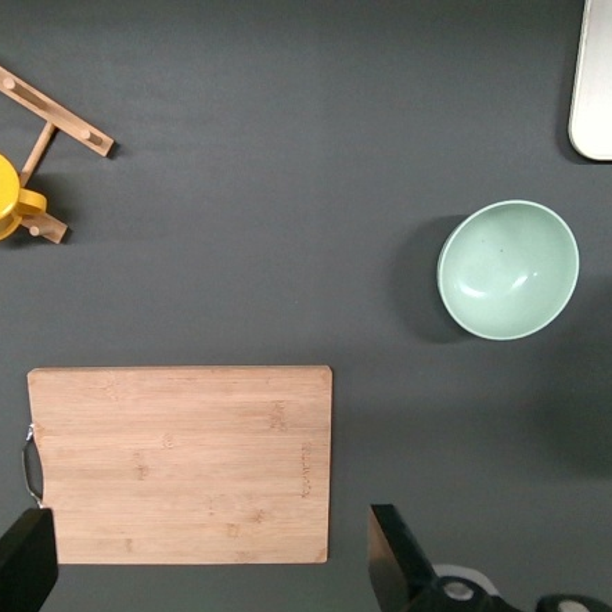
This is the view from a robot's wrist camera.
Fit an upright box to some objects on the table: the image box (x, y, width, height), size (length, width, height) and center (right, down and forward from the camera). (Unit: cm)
1. light green bowl: [438, 201, 141, 140]; [13.3, 12.1, 5.0]; [19.7, -3.6, 56.9] cm

